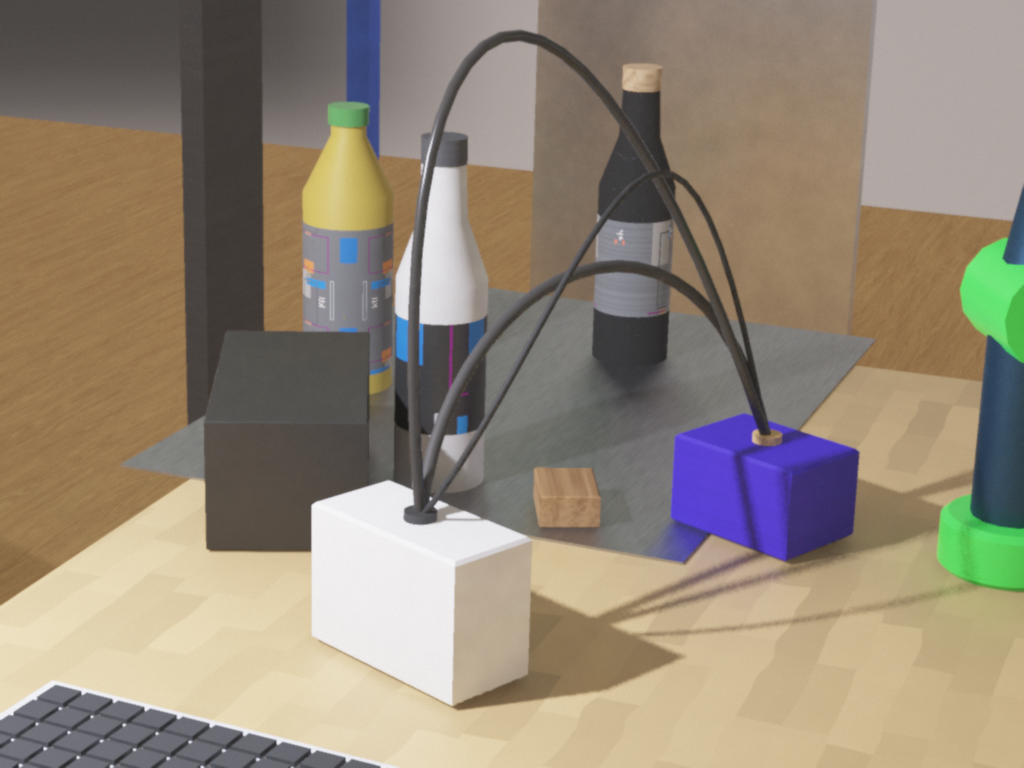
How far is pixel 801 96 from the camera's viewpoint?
139.29 inches

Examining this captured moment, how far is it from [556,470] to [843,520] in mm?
187

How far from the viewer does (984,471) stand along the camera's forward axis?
128.5cm

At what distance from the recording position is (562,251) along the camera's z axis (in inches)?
148.09

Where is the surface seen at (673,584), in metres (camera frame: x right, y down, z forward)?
(0.096, 0.119, 1.276)

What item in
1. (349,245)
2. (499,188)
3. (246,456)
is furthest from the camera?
(499,188)

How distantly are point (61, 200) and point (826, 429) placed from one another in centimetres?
446.6

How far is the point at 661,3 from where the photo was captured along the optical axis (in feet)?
11.730

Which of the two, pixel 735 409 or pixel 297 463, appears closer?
pixel 297 463

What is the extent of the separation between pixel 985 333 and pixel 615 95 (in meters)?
2.415

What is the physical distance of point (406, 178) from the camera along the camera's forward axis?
612.9cm

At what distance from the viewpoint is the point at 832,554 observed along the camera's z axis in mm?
1328

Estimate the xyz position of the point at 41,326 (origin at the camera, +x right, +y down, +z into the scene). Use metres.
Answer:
(-1.015, -0.124, 4.625)

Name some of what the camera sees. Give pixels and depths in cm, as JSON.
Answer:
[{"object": "block", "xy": [566, 498], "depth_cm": 134.6}, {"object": "box", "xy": [283, 434], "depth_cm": 128.2}]

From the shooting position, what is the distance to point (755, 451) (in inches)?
52.14

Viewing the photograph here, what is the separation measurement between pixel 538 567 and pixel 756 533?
138 mm

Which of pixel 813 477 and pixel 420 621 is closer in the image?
pixel 420 621

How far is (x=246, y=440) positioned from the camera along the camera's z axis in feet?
4.204
